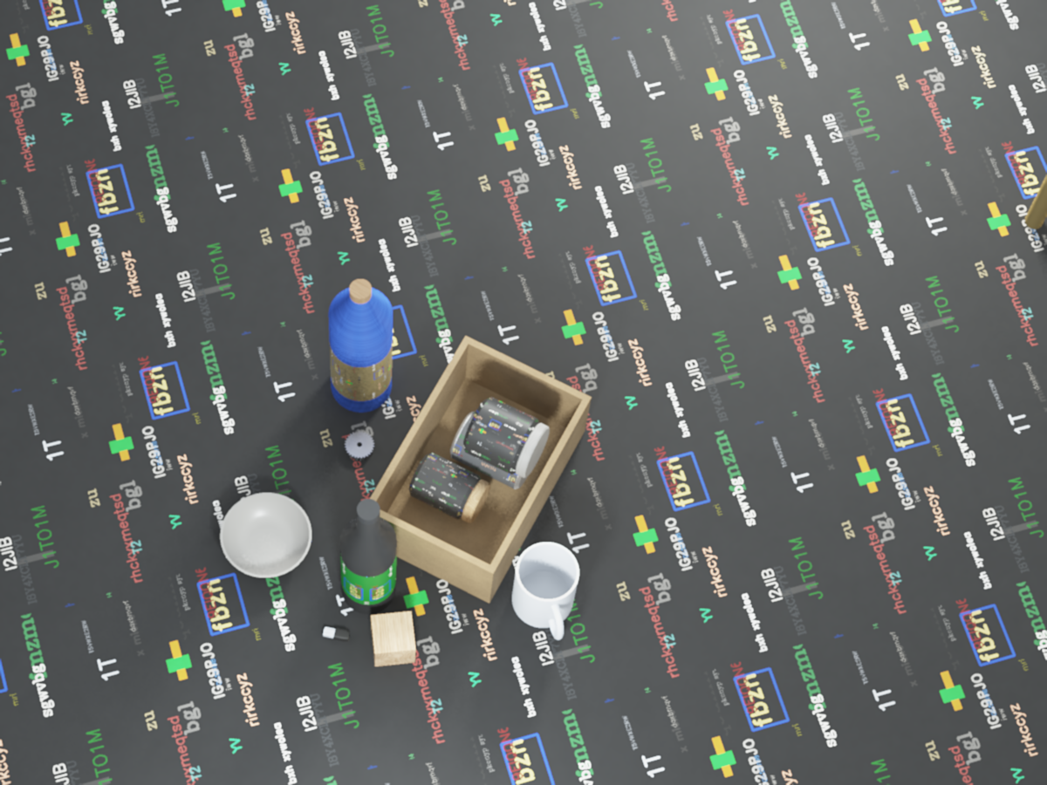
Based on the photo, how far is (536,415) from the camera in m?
3.657

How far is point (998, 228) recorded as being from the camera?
12.569 feet

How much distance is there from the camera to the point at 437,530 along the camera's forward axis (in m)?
3.574

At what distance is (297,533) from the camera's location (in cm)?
355.3

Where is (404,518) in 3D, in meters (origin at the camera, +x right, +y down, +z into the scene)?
(-0.169, 0.179, 3.579)

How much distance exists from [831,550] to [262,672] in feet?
2.706

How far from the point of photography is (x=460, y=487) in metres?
3.530

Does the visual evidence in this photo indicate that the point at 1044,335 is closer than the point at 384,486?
No

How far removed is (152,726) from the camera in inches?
135.32

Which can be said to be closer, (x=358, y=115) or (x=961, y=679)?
(x=961, y=679)

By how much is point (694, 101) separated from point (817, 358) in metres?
0.466

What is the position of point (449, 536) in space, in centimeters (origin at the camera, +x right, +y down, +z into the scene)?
(-10.5, 20.5, 357.2)

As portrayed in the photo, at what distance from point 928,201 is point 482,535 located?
2.891 feet

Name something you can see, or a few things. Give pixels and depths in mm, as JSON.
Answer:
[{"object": "plug", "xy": [337, 634], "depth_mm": 3492}, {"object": "bottle", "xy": [368, 560], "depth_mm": 3342}]

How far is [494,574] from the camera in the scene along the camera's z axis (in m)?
3.441

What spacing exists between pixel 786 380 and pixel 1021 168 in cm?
52.9

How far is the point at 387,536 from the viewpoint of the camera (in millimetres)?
3341
